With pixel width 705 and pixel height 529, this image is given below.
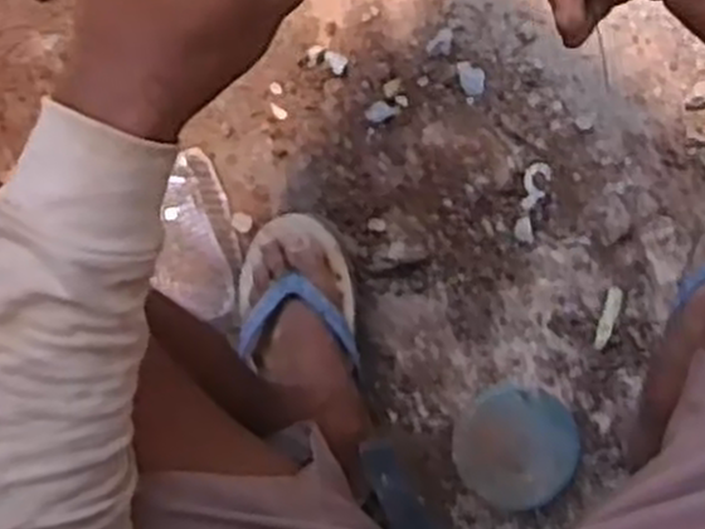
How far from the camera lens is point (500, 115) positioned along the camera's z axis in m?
0.93

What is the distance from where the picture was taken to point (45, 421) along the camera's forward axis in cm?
40.7

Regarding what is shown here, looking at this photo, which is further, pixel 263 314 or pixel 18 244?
pixel 263 314

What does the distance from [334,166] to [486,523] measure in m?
0.36

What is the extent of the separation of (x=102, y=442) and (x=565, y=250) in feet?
1.96

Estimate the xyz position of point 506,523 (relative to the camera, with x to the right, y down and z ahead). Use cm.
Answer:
(14.3, 23.9, 90.8)

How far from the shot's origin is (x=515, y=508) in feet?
2.97

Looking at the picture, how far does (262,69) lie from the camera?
3.153ft

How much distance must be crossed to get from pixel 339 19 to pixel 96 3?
1.989 feet

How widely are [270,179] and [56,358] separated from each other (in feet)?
1.88

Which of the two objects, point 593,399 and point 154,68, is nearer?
point 154,68

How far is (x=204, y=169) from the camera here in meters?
0.96

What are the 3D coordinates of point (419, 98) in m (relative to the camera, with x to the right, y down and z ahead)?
(0.065, -0.158, 0.946)

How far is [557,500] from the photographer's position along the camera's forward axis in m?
0.90

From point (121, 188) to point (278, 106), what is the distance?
1.975ft

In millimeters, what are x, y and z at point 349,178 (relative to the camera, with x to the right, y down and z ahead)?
(-2, -82, 943)

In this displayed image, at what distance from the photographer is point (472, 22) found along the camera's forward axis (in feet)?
3.10

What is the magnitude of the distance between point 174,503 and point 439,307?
46.4 centimetres

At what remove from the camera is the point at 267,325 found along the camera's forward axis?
34.88 inches

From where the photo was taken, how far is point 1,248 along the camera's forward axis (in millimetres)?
407

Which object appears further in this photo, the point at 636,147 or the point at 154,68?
the point at 636,147
